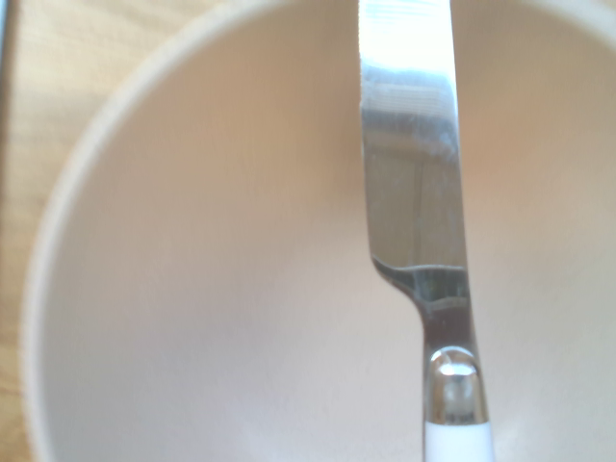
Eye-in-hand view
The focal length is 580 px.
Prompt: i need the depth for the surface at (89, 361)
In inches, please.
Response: About 6.8 inches

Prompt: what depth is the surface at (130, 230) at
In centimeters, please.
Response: About 18.1 centimeters

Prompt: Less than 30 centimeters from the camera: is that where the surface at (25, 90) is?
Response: Yes

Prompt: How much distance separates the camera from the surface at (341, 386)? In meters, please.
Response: About 0.225 meters

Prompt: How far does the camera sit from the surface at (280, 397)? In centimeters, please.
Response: About 21.9 centimeters

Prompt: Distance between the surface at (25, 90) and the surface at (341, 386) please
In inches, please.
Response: About 6.6 inches

